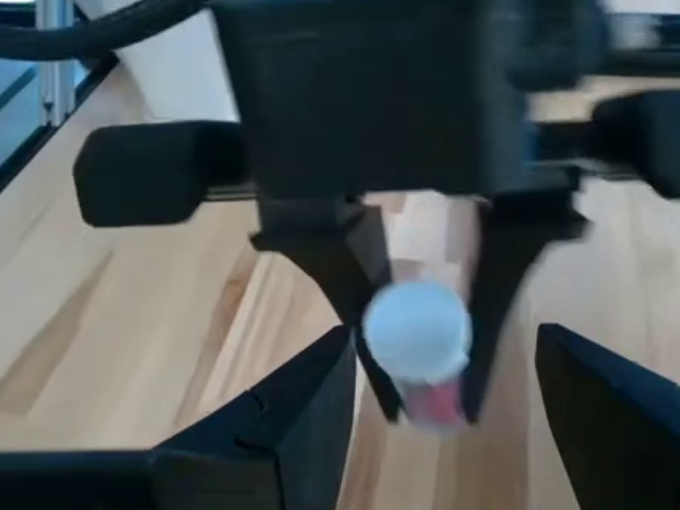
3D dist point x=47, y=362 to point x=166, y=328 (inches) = 2.7
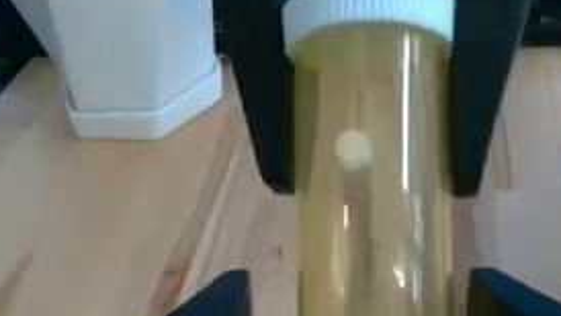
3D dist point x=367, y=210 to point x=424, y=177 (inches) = 0.4
